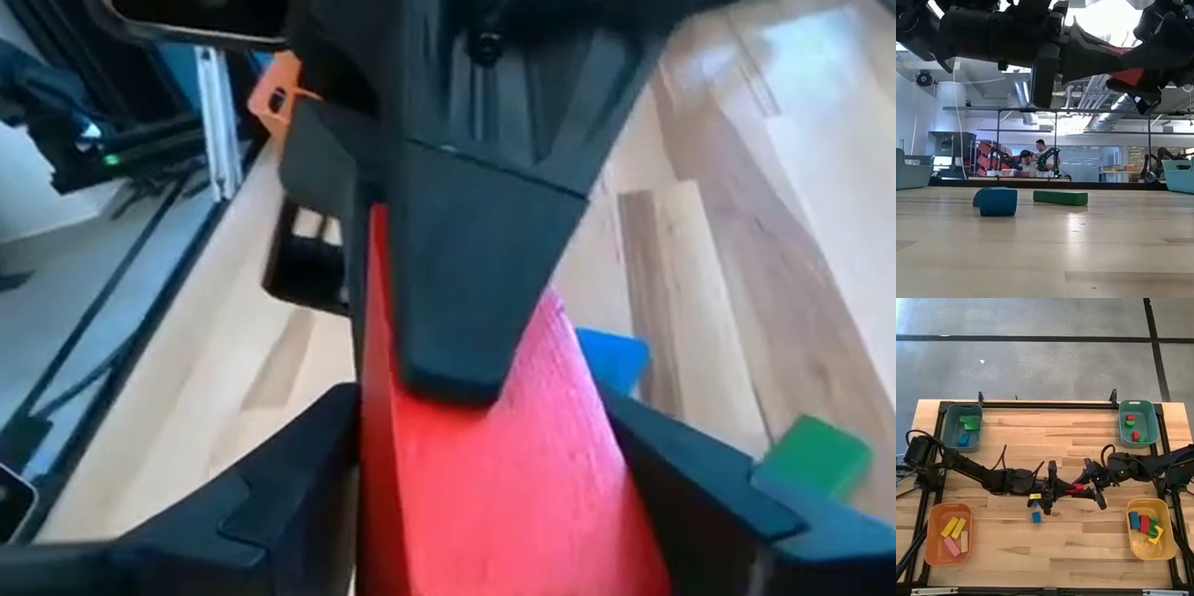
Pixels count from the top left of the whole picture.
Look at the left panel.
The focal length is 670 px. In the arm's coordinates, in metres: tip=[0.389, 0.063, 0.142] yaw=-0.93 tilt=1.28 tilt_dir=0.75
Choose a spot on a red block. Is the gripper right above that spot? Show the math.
Red block: at (491, 462)
Where the gripper would land: (482, 408)
Offset right in the picture ≈ 0.005 m
Offset up in the picture ≈ -0.024 m
Picture right, in the arm's axes = (cos(yaw), sin(yaw)) = (cos(-0.93), sin(-0.93)) = (0.598, -0.802)
Picture up, in the arm's axes = (-sin(yaw), cos(yaw)) = (0.802, 0.598)
Move = offset right × picture right + offset up × picture up = 0.005 × (0.598, -0.802) + (-0.024) × (0.802, 0.598) = (-0.016, -0.018) m
Goal = tip + move = (0.389, 0.063) + (-0.016, -0.018) = (0.373, 0.045) m
Length of the move = √((-0.016)² + (-0.018)²) = 0.024 m
Lined up (within 0.02 m)? 0.024 ≥ 0.02, so no
